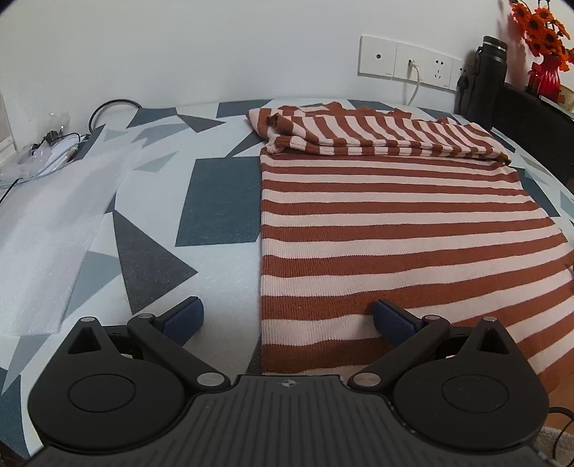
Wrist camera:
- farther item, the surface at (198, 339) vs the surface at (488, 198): The surface at (488, 198).
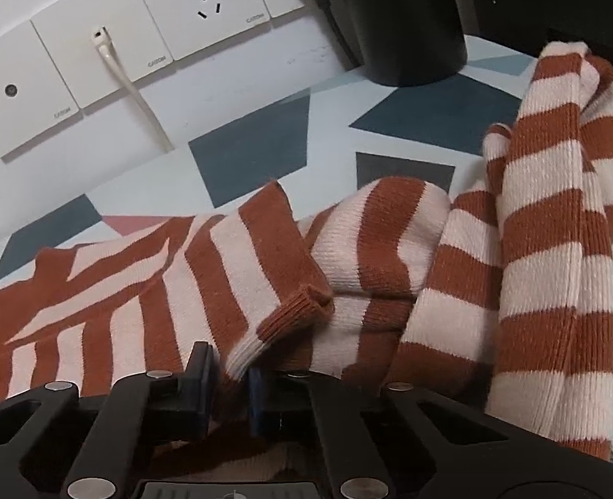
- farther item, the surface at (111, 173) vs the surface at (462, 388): The surface at (111, 173).
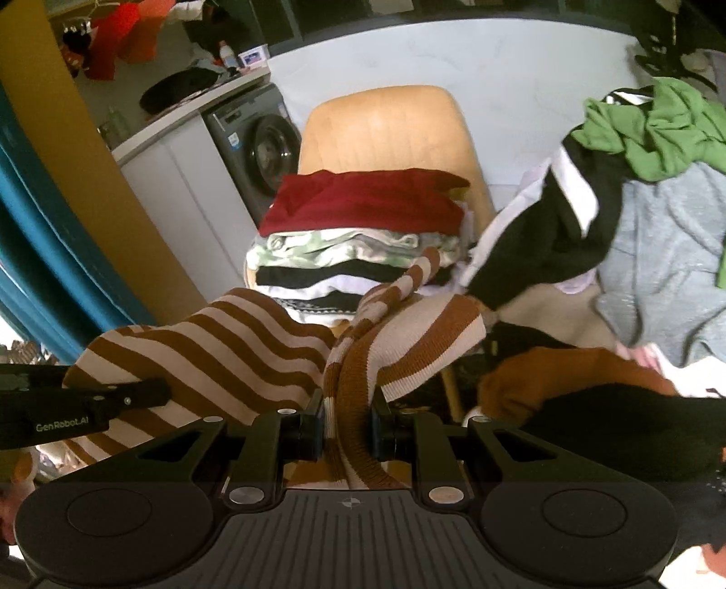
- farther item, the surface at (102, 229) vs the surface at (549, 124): The surface at (549, 124).
